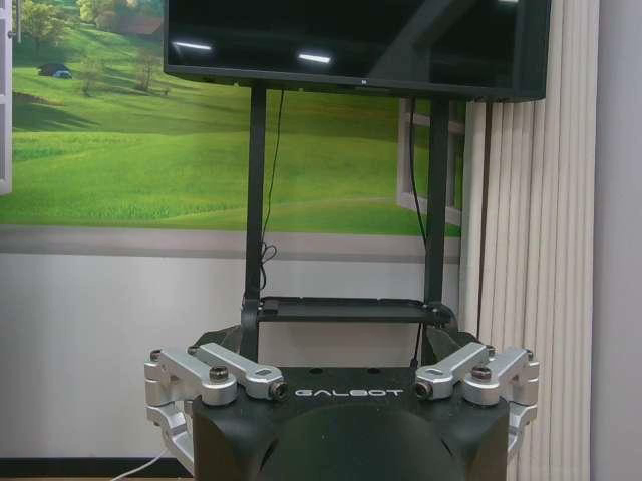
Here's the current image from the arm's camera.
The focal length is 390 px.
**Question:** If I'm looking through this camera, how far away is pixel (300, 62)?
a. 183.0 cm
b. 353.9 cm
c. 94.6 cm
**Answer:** c. 94.6 cm

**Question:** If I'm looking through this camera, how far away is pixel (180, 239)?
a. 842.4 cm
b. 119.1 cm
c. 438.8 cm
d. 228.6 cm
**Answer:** b. 119.1 cm

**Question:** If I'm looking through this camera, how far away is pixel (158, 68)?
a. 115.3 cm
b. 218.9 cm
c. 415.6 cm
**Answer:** a. 115.3 cm

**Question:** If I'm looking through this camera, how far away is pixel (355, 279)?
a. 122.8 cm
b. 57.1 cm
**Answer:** a. 122.8 cm

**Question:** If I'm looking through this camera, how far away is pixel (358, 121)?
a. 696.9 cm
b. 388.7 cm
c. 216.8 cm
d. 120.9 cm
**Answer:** d. 120.9 cm

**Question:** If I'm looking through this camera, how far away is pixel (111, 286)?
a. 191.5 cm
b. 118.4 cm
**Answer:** b. 118.4 cm

